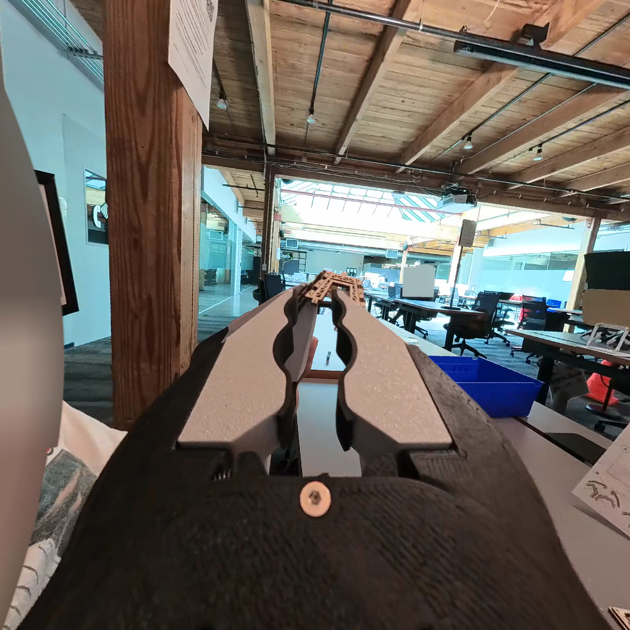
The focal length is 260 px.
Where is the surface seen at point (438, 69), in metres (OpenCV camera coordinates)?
(1.396, -2.776, 2.987)

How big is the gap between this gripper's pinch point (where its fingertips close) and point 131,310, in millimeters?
732

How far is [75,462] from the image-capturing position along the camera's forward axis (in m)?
0.241

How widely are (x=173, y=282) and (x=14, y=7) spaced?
337.3 cm

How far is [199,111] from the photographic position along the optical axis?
2.434 ft

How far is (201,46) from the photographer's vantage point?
28.78 inches

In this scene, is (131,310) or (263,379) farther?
(131,310)

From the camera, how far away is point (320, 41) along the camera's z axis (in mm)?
2768

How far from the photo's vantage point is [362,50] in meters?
2.847

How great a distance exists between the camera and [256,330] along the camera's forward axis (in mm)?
99

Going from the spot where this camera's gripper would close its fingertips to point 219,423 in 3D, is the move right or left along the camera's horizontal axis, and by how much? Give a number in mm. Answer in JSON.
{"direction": "left", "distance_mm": 24}

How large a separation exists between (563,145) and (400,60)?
133.12 inches

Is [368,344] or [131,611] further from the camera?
[368,344]

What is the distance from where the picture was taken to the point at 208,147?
4.837 metres

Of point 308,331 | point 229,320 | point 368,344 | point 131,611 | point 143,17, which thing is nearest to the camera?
point 131,611

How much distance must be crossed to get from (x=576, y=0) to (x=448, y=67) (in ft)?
3.662

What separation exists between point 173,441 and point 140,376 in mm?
816

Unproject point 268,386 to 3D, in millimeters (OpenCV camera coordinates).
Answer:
(-14, 21, 77)

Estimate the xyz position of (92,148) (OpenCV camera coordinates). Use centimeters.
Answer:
(-248.6, -185.9, 295.1)

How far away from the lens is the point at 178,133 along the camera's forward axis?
65.3 cm

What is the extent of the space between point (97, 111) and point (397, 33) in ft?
10.628

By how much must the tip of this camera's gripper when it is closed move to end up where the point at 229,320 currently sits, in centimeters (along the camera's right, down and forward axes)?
(-159.5, 11.5, 478.0)

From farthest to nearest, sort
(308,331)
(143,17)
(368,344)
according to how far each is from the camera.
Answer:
(143,17) > (308,331) > (368,344)

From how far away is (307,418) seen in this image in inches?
23.52

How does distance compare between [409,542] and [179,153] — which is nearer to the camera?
[409,542]

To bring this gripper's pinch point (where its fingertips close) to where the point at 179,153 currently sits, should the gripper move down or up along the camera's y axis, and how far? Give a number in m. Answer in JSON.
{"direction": "up", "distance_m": 0.388}

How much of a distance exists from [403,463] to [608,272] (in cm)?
229.9
